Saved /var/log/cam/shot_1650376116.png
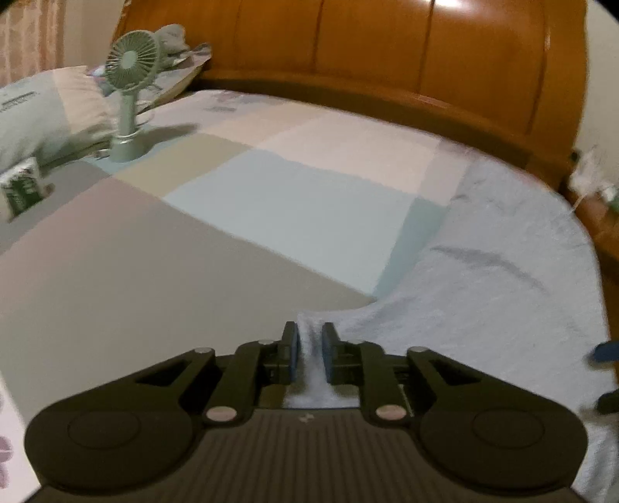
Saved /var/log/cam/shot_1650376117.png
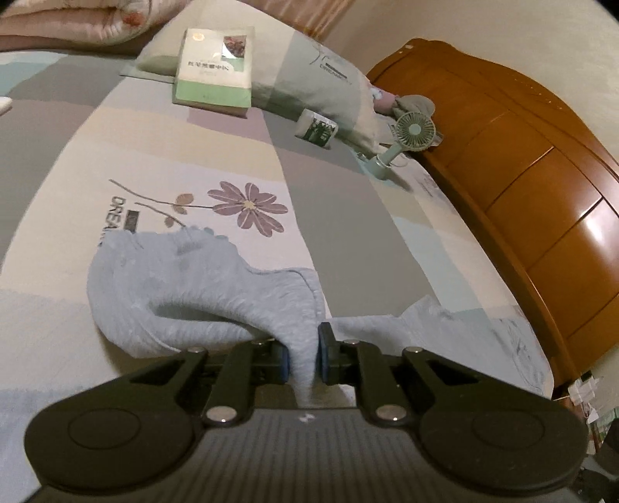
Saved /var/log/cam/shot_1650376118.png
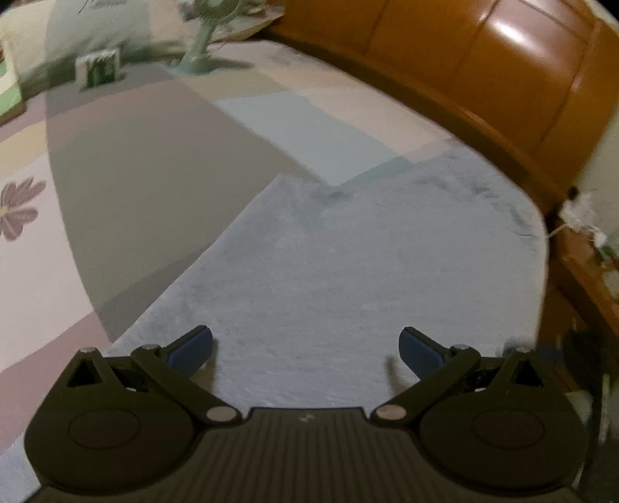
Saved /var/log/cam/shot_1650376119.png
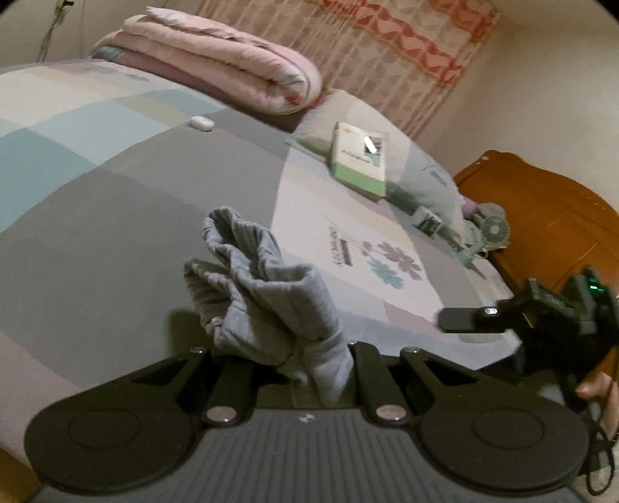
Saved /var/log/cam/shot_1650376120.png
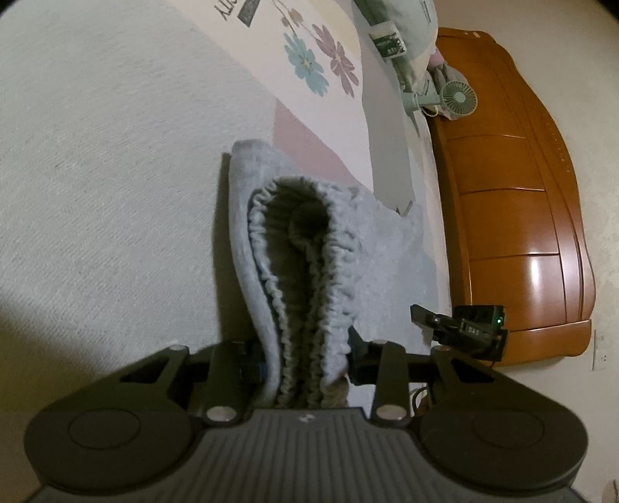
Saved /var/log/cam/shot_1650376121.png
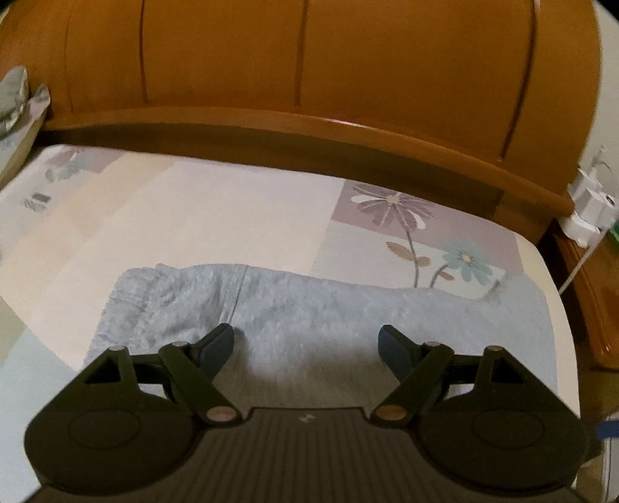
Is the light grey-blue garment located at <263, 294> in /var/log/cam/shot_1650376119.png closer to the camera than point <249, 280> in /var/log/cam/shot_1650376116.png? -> Yes.
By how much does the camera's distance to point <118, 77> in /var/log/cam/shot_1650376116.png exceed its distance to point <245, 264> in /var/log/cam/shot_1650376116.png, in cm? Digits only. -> 7.6
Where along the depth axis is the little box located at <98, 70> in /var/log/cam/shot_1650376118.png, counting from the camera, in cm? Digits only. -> 30.7
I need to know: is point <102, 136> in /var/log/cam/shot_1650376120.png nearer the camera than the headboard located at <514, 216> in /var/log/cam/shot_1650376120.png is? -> Yes.
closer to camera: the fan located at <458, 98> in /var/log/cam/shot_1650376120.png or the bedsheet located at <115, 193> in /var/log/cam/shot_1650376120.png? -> bedsheet
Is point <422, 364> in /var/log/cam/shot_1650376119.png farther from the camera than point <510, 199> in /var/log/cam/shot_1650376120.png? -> No.
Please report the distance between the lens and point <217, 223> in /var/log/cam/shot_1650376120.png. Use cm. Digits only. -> 12.5
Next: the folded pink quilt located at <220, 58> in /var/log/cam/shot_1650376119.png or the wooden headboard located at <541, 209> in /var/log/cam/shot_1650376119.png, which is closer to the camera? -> folded pink quilt
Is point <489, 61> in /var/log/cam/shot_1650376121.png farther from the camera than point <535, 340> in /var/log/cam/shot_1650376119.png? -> Yes.
